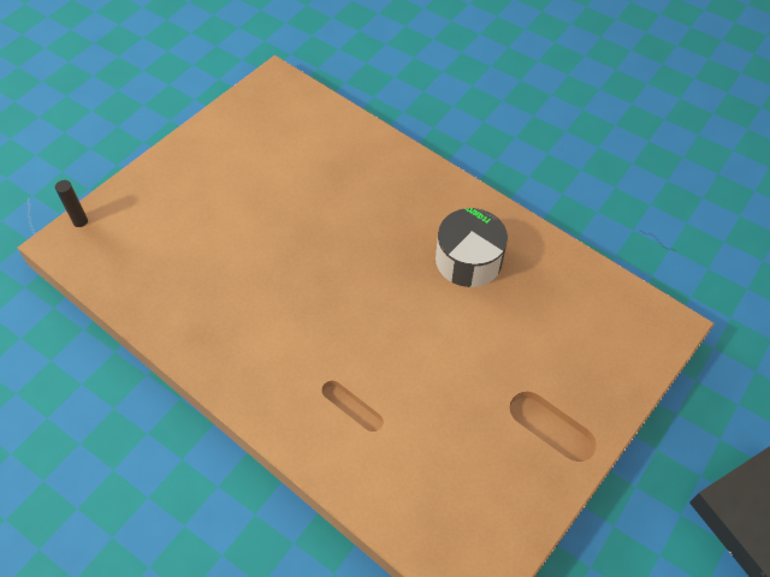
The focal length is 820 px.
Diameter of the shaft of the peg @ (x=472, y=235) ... 2 cm
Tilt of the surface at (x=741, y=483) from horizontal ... 0°
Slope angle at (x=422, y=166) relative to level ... 0°
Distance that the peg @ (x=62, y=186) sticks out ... 2 cm
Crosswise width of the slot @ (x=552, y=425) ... 1 cm
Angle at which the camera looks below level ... 57°
